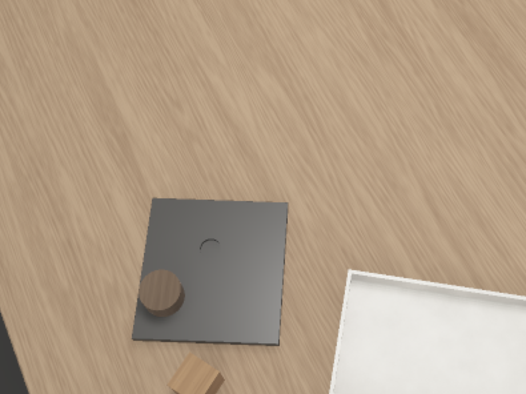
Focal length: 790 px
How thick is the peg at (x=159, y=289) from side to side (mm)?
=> 44mm
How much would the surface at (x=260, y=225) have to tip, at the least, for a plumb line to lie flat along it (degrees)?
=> 90°
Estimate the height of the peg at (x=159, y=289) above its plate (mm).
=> 27mm
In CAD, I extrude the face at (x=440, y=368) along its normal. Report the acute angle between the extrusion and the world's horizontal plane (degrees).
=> 90°
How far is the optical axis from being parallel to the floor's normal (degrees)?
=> 23°
